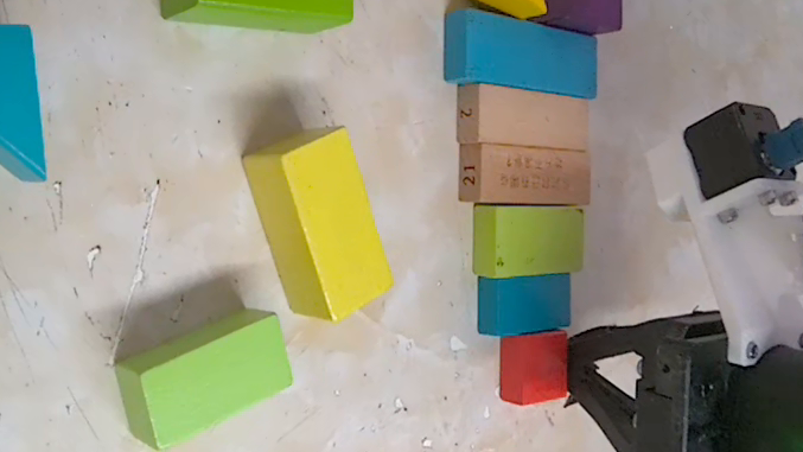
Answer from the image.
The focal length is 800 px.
Quick question, how long is the yellow cube at <312, 197> in inches? Format: JSON
Answer: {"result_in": 2.4}
Pick the farther one: the yellow cube at <312, 197> or the light blue block at <502, 49>. Format: JSON
Answer: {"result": "light blue block"}
Does the yellow cube at <312, 197> stretch wider than 1 inch? Format: JSON
Answer: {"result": true}
